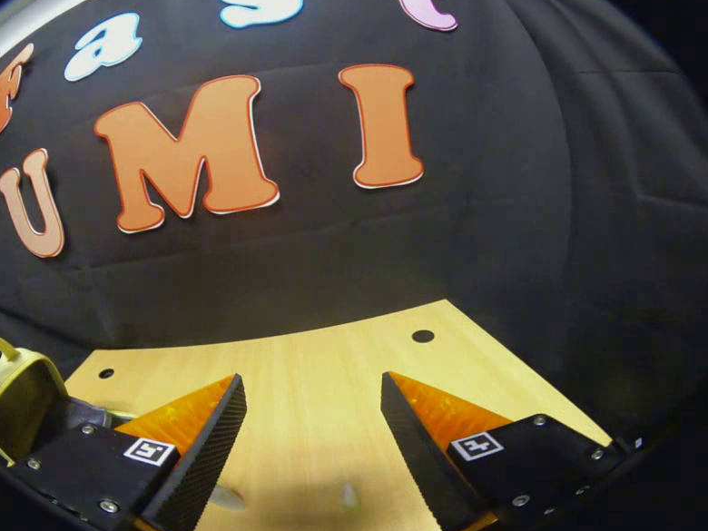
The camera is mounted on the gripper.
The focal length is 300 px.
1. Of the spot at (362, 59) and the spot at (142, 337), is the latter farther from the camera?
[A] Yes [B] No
A
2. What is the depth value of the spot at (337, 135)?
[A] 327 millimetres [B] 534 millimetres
B
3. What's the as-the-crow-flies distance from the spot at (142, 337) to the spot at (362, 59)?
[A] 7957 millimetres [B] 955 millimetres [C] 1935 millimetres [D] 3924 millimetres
B
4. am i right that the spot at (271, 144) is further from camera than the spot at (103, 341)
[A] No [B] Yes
A
